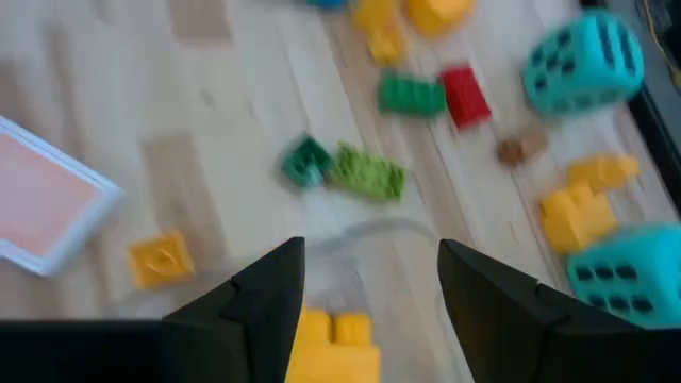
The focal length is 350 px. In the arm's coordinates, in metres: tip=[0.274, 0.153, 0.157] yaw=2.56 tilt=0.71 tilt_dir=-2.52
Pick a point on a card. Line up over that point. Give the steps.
Card: pixel (60, 198)
Where the gripper would land: (288, 277)
Error right in the picture ~ -0.150 m
Error up in the picture ~ 0.045 m
Picture right, in the arm's axes = (cos(yaw), sin(yaw)) = (cos(2.56), sin(2.56)) = (-0.836, 0.549)
Picture up, in the arm's axes = (-sin(yaw), cos(yaw)) = (-0.549, -0.836)
Move = error right * picture right + error up * picture up = -0.150 * (-0.836, 0.549) + 0.045 * (-0.549, -0.836) = (0.101, -0.120) m
New position = tip + move = (0.274, 0.153) + (0.101, -0.120) = (0.375, 0.033) m
Length of the move = sqrt(0.101**2 + (-0.120)**2) = 0.157 m
Already lined up (within 0.02 m)? 0.157 >= 0.02, so no
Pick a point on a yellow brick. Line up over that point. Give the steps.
Yellow brick: pixel (162, 266)
Where the gripper would land: (288, 277)
Error right in the picture ~ -0.086 m
Error up in the picture ~ 0.005 m
Picture right, in the arm's axes = (cos(yaw), sin(yaw)) = (cos(2.56), sin(2.56)) = (-0.836, 0.549)
Picture up, in the arm's axes = (-sin(yaw), cos(yaw)) = (-0.549, -0.836)
Move = error right * picture right + error up * picture up = -0.086 * (-0.836, 0.549) + 0.005 * (-0.549, -0.836) = (0.069, -0.051) m
New position = tip + move = (0.274, 0.153) + (0.069, -0.051) = (0.343, 0.102) m
Length of the move = sqrt(0.069**2 + (-0.051)**2) = 0.086 m
Already lined up (within 0.02 m)? 0.086 >= 0.02, so no
